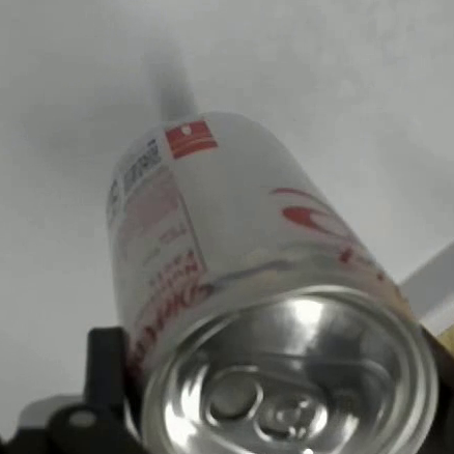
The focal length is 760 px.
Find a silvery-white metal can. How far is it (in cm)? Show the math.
Location: (279, 348)
Edge pixels: (142, 408), (356, 237)
Apparent size = √((356 − 142)² + (408 − 237)²) = 274 px
True size ≈ 5.5 cm
Depth = focal length × true size / apparent size = 760 × 5.5 / 274 = 15.3 cm
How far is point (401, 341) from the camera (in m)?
0.135
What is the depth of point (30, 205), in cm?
27.4
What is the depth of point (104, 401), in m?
0.132
